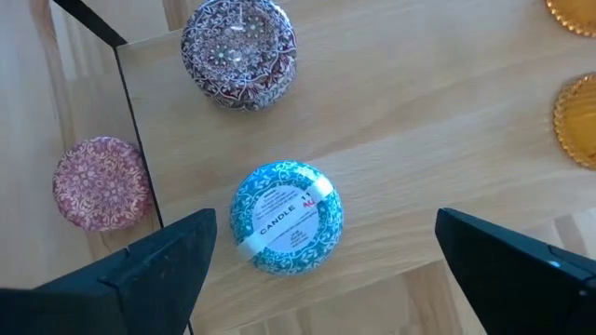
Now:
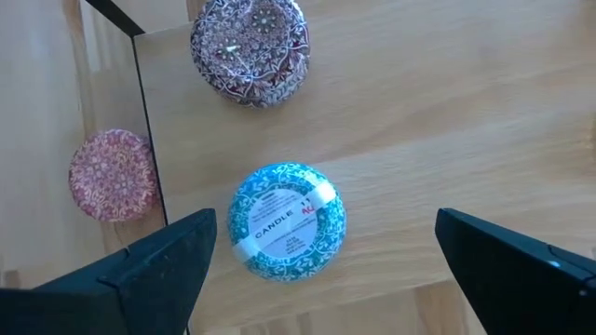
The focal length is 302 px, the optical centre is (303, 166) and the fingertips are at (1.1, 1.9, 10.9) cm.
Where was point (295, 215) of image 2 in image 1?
[297, 209]
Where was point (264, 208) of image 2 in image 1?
[266, 205]
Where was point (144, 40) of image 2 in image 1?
[128, 50]
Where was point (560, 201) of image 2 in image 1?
[528, 180]
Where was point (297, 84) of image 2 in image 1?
[287, 85]
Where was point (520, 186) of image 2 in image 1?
[493, 169]
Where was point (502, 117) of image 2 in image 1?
[472, 108]
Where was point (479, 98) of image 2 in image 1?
[450, 91]
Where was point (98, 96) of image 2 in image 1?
[76, 105]
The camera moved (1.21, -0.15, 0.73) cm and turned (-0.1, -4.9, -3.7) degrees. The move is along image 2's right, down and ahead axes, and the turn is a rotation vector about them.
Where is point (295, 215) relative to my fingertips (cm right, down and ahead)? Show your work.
In image 1: (297, 209)
Lens distortion: small
Corrected for the turn = (297, 209) rotated by (0.1, 4.9, 3.7) degrees = (320, 209)
Shift in x = 320 − 295 = 25 px
Pixels from centre = 320 − 303 = 17 px
Depth = (focal length × move right − pixels from centre × move ahead) ÷ shift = (302 × 1.21 − 17 × 0.73) ÷ 25 = (365.42 − 12.41) ÷ 25 = 353.01 ÷ 25 = 14.1 cm
Right of the camera = (x − centre x) × depth ÷ focal length = (295 − 303) × 14.1 ÷ 302 = -0.4 cm
Down from the camera = (y − centre y) × depth ÷ focal length = (215 − 166) × 14.1 ÷ 302 = 2.3 cm
From the fingertips = (right, down, depth) − fingertips = (-0.4, 2.3, 14.1) − (1.1, 1.9, 10.9) = (-1.5, 0.4, 3.2) cm
Would closing now pinch that exact spot? no
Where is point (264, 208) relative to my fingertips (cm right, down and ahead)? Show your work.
In image 1: (266, 205)
Lens distortion: small
Corrected for the turn = (266, 205) rotated by (0.1, 4.9, 3.7) degrees = (290, 203)
Shift in x = 290 − 264 = 26 px
Pixels from centre = 290 − 303 = -13 px
Depth = (focal length × move right − pixels from centre × move ahead) ÷ shift = (302 × 1.21 − (-13) × 0.73) ÷ 26 = (365.42 − (-9.49)) ÷ 26 = 374.91 ÷ 26 = 14.4 cm
Right of the camera = (x − centre x) × depth ÷ focal length = (264 − 303) × 14.4 ÷ 302 = -1.9 cm
Down from the camera = (y − centre y) × depth ÷ focal length = (208 − 166) × 14.4 ÷ 302 = 2.0 cm
From the fingertips = (right, down, depth) − fingertips = (-1.9, 2.0, 14.4) − (1.1, 1.9, 10.9) = (-3.0, 0.1, 3.5) cm
Would closing now pinch that exact spot? no
